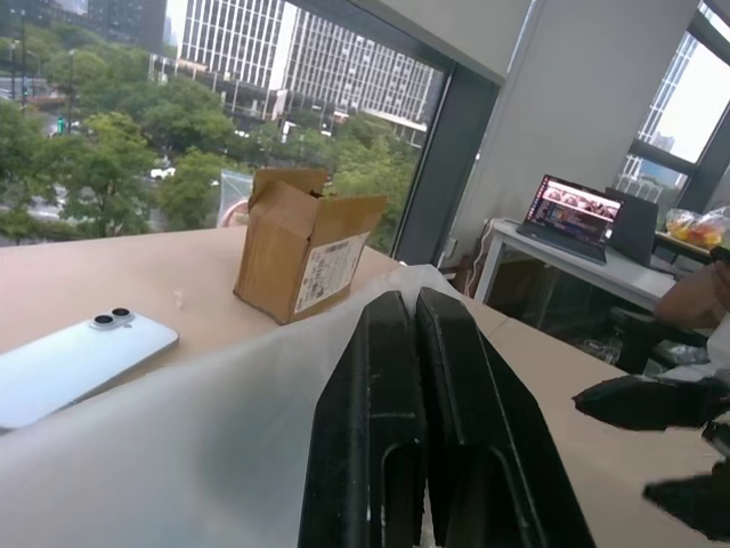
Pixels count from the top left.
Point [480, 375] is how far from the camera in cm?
6.6 centimeters.
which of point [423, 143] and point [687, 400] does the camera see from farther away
Point [423, 143].
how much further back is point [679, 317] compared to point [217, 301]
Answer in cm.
47.5 centimeters.
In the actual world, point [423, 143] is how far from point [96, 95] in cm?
99.0 centimeters.
